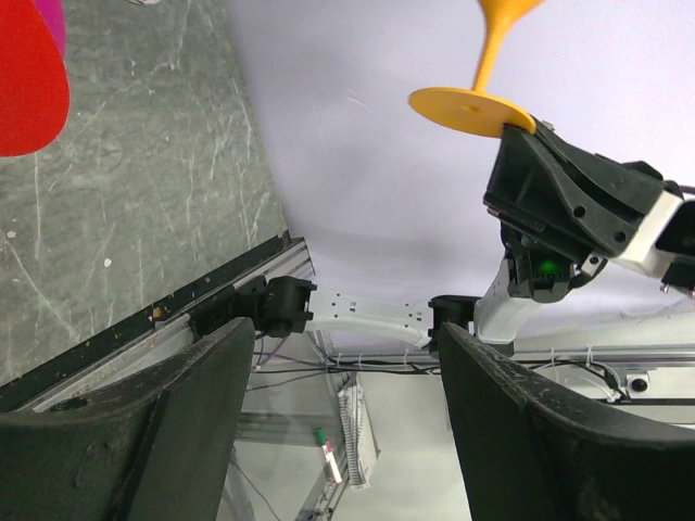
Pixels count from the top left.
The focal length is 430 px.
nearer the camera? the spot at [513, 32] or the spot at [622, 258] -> The spot at [622, 258], I think.
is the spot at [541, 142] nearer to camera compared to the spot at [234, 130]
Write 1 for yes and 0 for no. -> 1
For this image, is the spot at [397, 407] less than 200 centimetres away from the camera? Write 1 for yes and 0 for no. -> 1
